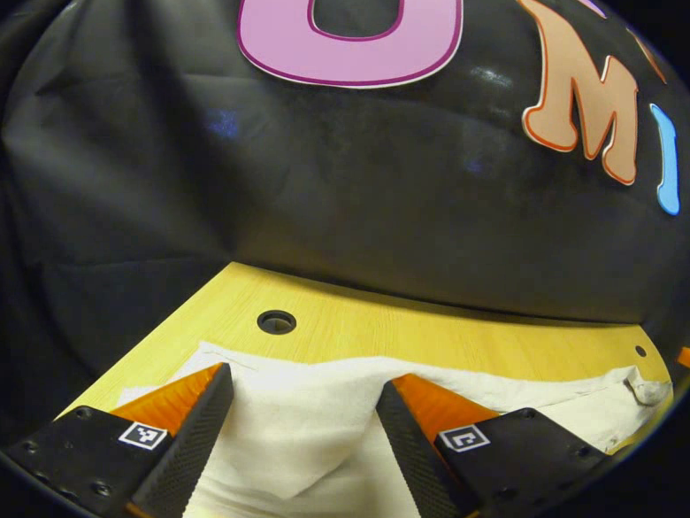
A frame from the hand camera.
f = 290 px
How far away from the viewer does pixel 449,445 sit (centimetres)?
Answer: Close to 6.9 cm.
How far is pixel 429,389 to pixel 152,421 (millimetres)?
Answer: It comes to 122 mm.
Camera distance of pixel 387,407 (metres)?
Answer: It's roughly 0.127 m from the lens.
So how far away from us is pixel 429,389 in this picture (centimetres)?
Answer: Pixel 429,389 sits about 12.0 cm away.
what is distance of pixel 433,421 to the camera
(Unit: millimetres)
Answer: 92 mm, roughly.
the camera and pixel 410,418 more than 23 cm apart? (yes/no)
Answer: no
